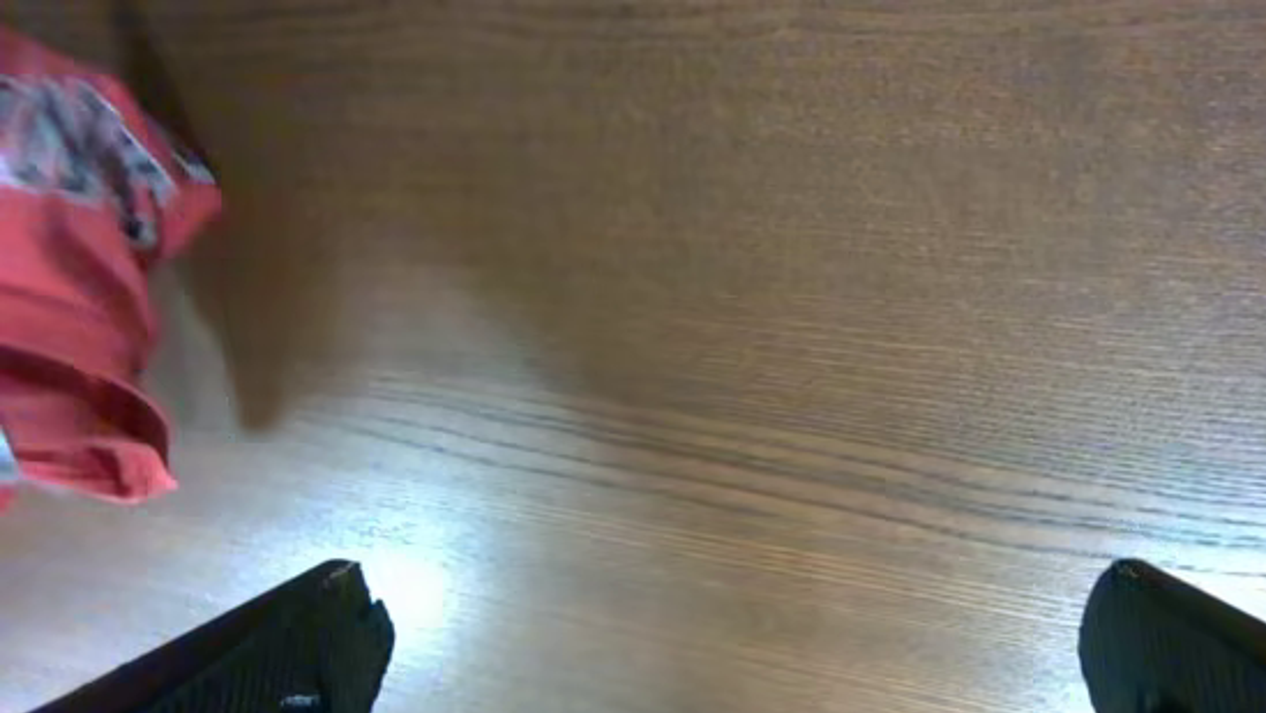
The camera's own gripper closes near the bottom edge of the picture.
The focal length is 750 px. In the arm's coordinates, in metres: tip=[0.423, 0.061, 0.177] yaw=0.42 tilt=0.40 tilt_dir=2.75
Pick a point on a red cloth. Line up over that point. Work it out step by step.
Red cloth: at (109, 197)
Where the gripper would land: (877, 436)
Error right in the image ≈ -0.294 m
Error up in the image ≈ 0.089 m
Image right, in the arm's axes = (cos(yaw), sin(yaw)) = (cos(0.42), sin(0.42)) = (0.913, 0.408)
Image up, in the arm's axes = (-sin(yaw), cos(yaw)) = (-0.408, 0.913)
Move = error right × image right + error up × image up = -0.294 × (0.913, 0.408) + 0.089 × (-0.408, 0.913) = (-0.305, -0.039) m
Goal = tip + move = (0.423, 0.061) + (-0.305, -0.039) = (0.118, 0.022) m
Distance to move = √((-0.305)² + (-0.039)²) = 0.307 m
Lined up already (within 0.02 m)? 0.307 ≥ 0.02, so no
